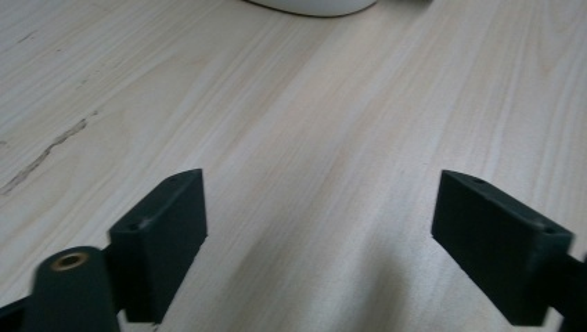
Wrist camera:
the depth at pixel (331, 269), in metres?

0.117 metres.

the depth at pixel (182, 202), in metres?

0.079 metres.

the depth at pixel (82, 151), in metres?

0.143 metres.

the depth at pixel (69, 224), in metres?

0.126 metres.

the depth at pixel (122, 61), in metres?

0.171 metres.

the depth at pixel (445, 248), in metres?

0.090 metres.

